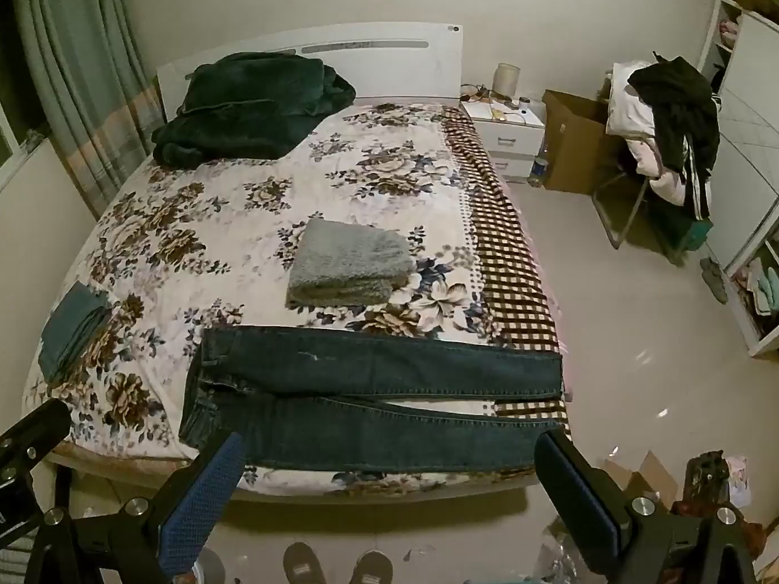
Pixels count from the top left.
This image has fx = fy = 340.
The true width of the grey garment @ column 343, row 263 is 28 cm.
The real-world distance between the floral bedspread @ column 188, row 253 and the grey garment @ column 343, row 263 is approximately 57 cm.
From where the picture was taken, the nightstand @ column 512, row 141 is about 166 cm away.
